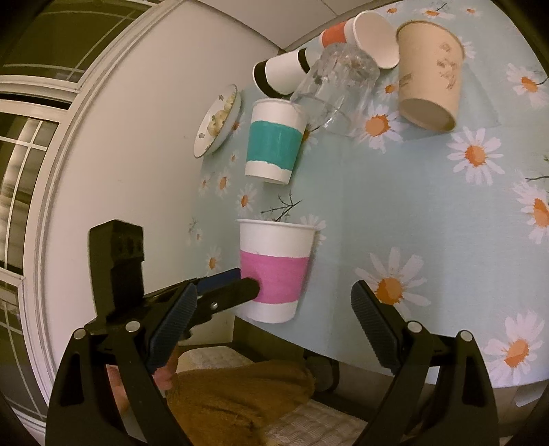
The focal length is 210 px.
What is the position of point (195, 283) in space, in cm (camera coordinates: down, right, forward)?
(6.4, -8.9, 22.8)

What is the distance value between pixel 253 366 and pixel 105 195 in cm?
69.5

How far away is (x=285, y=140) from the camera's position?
0.710ft

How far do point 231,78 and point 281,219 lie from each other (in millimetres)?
1053

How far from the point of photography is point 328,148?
22.0 cm

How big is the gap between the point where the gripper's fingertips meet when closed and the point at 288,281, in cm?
5.4

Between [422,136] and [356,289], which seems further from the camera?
[422,136]

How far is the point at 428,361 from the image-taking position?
4.8 cm

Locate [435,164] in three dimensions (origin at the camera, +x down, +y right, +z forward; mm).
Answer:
(-51, 133, 127)

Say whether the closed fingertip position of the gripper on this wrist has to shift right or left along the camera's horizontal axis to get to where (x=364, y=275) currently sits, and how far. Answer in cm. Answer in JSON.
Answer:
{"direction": "right", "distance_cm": 7.8}

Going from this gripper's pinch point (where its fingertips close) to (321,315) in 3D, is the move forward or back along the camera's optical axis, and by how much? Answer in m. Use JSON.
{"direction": "forward", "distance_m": 0.057}

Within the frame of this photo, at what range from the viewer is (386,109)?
0.548 ft

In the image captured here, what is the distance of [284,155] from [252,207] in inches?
4.21

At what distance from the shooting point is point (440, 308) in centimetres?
10.7

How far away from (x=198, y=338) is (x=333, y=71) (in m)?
0.916

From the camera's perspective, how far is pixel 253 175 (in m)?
0.229

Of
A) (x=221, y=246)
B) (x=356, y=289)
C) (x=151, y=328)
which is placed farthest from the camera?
(x=221, y=246)

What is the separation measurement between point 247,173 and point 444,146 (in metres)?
0.205

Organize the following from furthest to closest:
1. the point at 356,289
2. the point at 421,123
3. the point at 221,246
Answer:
the point at 221,246, the point at 421,123, the point at 356,289

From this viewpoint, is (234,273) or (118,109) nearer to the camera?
(234,273)

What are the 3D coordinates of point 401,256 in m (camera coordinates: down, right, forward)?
(0.022, 0.102, 0.142)

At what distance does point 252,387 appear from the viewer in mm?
346

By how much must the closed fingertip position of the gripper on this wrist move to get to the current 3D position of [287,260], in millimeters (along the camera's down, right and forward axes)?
(-9, 12, 46)

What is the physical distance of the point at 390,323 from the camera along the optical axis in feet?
0.237

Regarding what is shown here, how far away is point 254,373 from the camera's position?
39.5 cm

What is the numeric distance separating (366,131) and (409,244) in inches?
4.74
